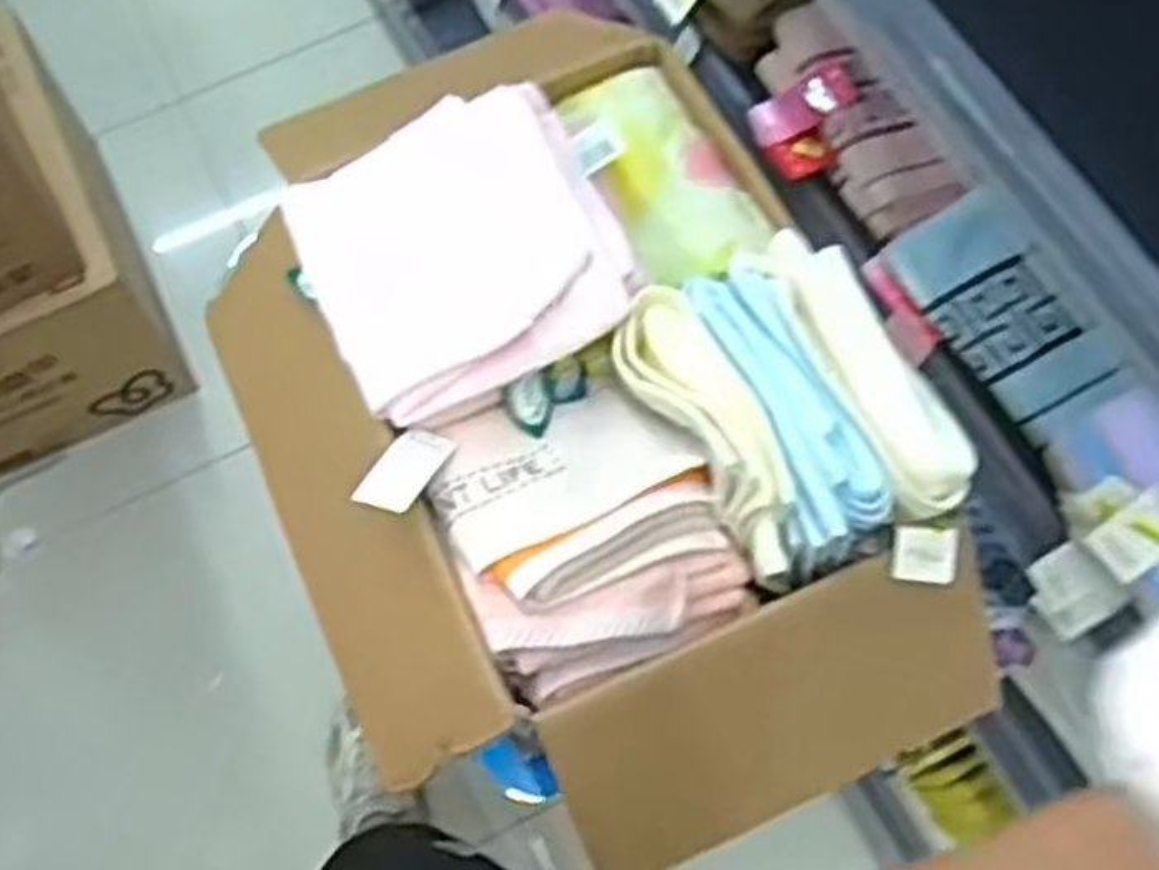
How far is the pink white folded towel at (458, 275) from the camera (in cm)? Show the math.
Edges: (332, 340), (601, 194)
Physical size ≈ 20.4 cm
Size in pixels = sqrt((601 - 332)^2 + (340 - 194)^2) = 306 px
Focal length ≈ 1160 px
Distance from the camera = focal length * physical size / size in pixels = 1160 * 20.4 / 306 = 77.3 cm
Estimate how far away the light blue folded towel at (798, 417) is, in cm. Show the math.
Edges: (739, 262), (853, 556)
Physical size ≈ 19.7 cm
Size in pixels = sqrt((853 - 739)^2 + (556 - 262)^2) = 315 px
Distance from the camera = focal length * physical size / size in pixels = 1160 * 19.7 / 315 = 72.5 cm
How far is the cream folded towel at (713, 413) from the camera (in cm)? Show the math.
Edges: (622, 322), (792, 573)
Physical size ≈ 18.9 cm
Size in pixels = sqrt((792 - 622)^2 + (573 - 322)^2) = 303 px
Distance from the camera = focal length * physical size / size in pixels = 1160 * 18.9 / 303 = 72.4 cm
